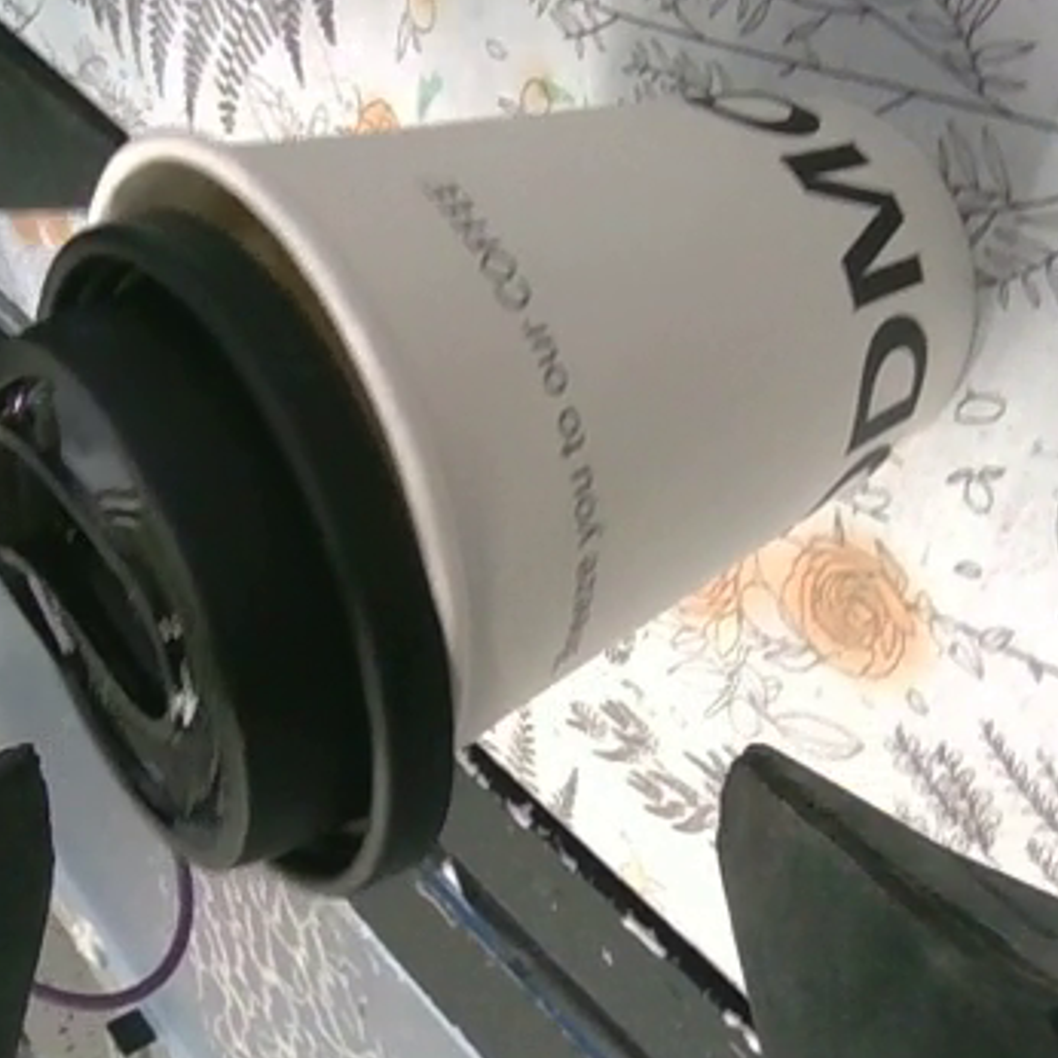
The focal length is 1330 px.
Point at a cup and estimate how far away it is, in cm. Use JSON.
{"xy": [447, 374], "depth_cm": 13.6}
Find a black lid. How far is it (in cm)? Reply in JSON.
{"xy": [175, 478], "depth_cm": 13.5}
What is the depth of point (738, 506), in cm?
17.1
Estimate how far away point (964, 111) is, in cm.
18.7
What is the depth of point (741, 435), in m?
0.165
